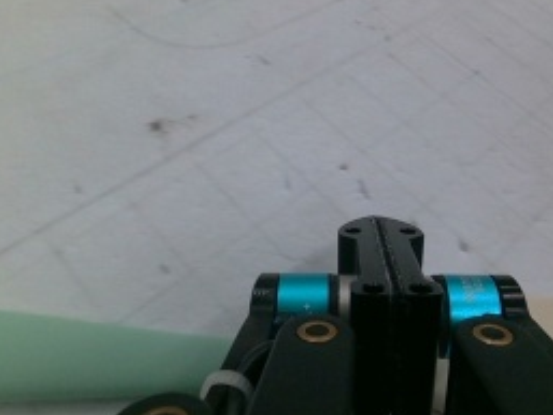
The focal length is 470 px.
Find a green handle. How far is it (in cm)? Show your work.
Pixel: (37, 351)
Endpoints: (50, 401), (52, 317)
Size in the image = √((52 − 50)² + (401 − 317)²) = 84 px
Physical size ≈ 1.7 cm
Distance from the camera = focal length × physical size ÷ size in the image = 470 × 1.7 ÷ 84 = 9.5 cm
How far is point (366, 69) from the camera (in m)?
0.155
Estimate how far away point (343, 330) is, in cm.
6.9
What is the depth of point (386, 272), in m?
0.081
